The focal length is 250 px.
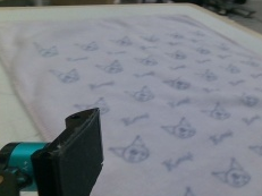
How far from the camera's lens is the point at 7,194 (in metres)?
0.060

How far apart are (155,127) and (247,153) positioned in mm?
85

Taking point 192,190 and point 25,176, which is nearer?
point 25,176

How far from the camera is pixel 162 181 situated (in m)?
0.174

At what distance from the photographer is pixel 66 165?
0.236 feet

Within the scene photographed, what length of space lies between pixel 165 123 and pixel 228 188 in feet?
0.269

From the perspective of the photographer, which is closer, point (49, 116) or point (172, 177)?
point (172, 177)

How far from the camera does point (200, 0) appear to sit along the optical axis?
9.611 feet

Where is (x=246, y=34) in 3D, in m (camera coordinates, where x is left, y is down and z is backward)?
(-0.242, -0.133, -0.494)

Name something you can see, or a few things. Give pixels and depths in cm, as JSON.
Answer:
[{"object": "towel", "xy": [179, 90], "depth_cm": 27.9}]

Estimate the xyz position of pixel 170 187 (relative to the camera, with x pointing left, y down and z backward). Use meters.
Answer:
(-0.028, 0.064, -0.170)

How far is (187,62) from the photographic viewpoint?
0.339 meters

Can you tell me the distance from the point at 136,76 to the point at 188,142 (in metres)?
0.113

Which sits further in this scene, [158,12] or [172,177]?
[158,12]

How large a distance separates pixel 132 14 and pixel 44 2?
2.143 metres

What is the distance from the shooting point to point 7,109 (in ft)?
0.729

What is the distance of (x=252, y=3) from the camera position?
12.925 feet

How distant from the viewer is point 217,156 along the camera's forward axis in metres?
0.198
